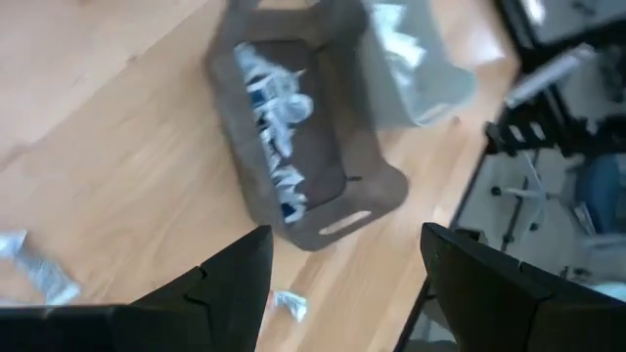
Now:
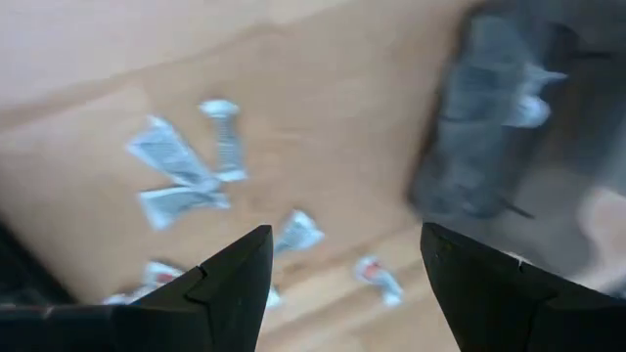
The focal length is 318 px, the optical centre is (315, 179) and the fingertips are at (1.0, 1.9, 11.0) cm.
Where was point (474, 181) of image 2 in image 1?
[299, 175]
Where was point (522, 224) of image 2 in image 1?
[365, 187]
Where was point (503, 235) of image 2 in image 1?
[355, 198]
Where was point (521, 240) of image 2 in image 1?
[370, 197]
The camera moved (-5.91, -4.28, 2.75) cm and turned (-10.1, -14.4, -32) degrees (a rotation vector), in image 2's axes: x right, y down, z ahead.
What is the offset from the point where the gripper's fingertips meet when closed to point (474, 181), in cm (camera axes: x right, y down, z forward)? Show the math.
Match in image 1: (299, 175)
Lens distortion: small
Without the rotation = (299, 175) rotated by (10.1, 14.4, 32) degrees = (397, 134)
Disparity in x = 397 − 474 = -77 px
Pixels from centre = 397 − 315 = 82 px
Depth = (focal length × move right − pixels from centre × move ahead) ÷ disparity = (318 × (-5.91) − 82 × 2.75) ÷ (-77) = (-1879.38 − 225.5) ÷ (-77) = -2104.88 ÷ (-77) = 27.3 cm
Right of the camera = (x − centre x) × depth ÷ focal length = (474 − 315) × 27.3 ÷ 318 = 13.6 cm
Down from the camera = (y − centre y) × depth ÷ focal length = (181 − 179) × 27.3 ÷ 318 = 0.2 cm
From the fingertips = (right, down, depth) − fingertips = (13.6, 0.2, 27.3) − (1.0, 1.9, 11.0) = (12.6, -1.7, 16.3) cm
Is that point where the fingertips would close? no
